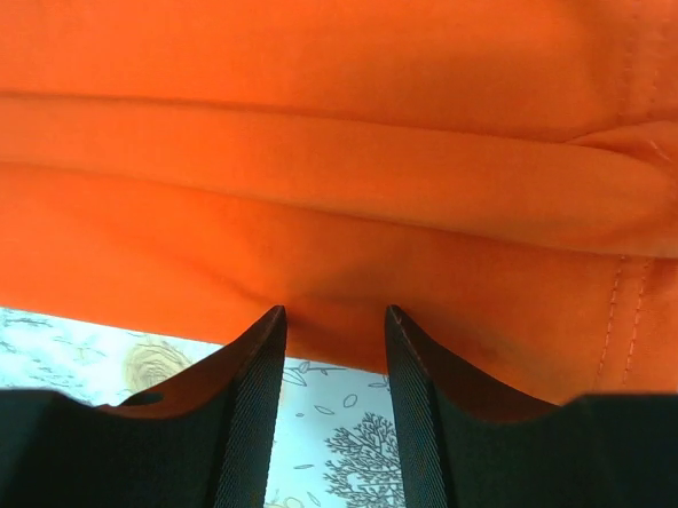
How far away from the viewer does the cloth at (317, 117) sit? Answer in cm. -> 13.7 cm
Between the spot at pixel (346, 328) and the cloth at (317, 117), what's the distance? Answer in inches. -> 2.8 in
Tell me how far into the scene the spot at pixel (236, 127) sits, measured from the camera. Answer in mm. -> 142 mm
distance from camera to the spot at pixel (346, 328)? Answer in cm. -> 15.7 cm
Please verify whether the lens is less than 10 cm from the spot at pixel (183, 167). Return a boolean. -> false
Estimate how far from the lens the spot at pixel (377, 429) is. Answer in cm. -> 17.0 cm
